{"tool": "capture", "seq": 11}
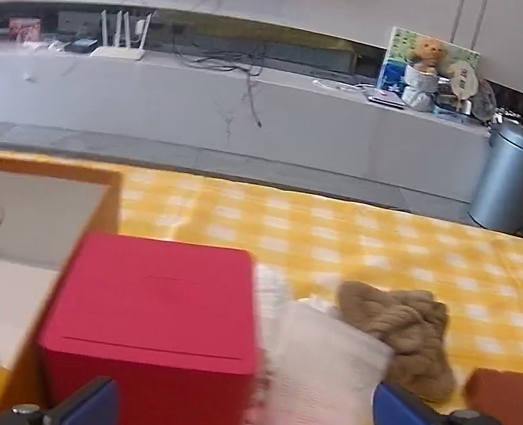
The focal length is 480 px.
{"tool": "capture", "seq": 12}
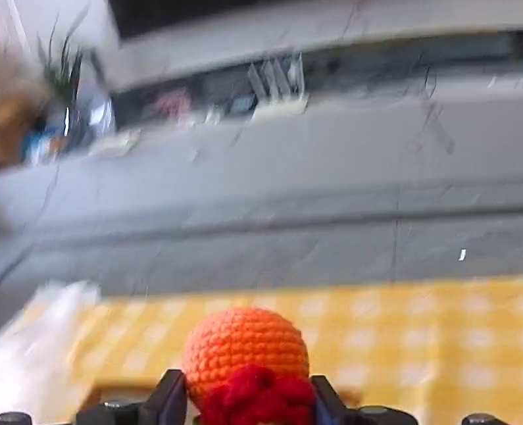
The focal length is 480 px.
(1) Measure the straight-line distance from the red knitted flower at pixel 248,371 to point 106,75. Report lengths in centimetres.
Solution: 205.6 cm
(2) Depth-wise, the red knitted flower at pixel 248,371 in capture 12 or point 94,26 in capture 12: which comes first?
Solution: the red knitted flower at pixel 248,371 in capture 12
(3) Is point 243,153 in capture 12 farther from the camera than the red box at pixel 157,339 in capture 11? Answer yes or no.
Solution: yes
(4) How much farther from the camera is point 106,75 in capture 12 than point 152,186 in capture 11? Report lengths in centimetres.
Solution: 132.4 cm
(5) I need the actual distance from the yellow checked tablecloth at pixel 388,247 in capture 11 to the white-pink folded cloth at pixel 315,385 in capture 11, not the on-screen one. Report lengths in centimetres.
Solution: 31.4 cm
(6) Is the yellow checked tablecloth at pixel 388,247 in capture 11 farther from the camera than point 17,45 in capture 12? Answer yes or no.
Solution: no
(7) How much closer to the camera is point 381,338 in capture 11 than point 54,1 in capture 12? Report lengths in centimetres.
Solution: 144.8 cm
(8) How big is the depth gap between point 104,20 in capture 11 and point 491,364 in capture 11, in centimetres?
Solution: 132.8 cm
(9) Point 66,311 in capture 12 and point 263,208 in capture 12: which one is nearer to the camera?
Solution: point 66,311 in capture 12
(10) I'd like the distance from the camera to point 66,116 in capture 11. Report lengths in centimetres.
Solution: 173.0 cm
